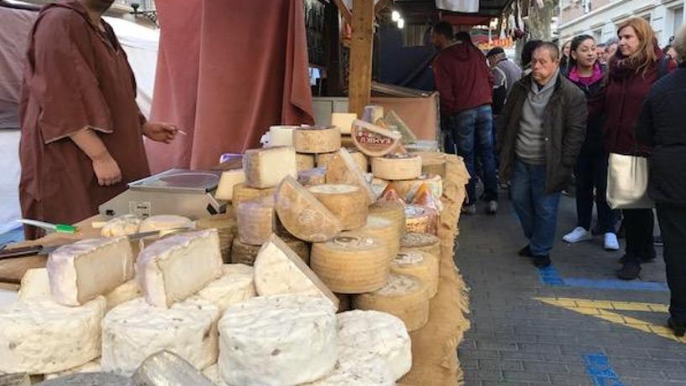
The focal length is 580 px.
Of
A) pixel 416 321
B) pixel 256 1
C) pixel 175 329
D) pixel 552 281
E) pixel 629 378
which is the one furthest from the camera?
pixel 552 281

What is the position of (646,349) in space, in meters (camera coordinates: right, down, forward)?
(1.85, 0.96, 3.50)

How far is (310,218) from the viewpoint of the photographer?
1496 millimetres

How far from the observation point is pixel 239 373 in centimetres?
106

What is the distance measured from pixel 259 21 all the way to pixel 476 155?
385 centimetres

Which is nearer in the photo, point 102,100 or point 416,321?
point 416,321

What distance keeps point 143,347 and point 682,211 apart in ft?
10.9

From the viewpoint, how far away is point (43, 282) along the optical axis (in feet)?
4.16

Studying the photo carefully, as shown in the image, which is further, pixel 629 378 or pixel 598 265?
pixel 598 265

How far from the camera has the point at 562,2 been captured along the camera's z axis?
29.2 meters

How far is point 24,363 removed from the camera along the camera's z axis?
1123mm

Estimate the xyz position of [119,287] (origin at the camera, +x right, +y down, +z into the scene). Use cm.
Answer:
(-50, 21, 131)

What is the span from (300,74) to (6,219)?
143 inches

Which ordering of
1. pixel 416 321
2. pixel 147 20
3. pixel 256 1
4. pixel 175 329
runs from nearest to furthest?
pixel 175 329 < pixel 416 321 < pixel 256 1 < pixel 147 20

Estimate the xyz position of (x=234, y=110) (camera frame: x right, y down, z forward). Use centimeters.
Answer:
(-75, -57, 399)

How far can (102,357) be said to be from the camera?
114cm

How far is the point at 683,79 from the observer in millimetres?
3351

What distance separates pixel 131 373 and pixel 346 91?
16.7 feet

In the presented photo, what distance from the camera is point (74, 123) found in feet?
8.26

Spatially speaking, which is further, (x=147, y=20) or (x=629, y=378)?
(x=147, y=20)

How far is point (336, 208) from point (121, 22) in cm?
720

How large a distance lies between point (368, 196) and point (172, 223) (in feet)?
2.00

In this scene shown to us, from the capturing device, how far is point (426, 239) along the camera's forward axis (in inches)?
77.1
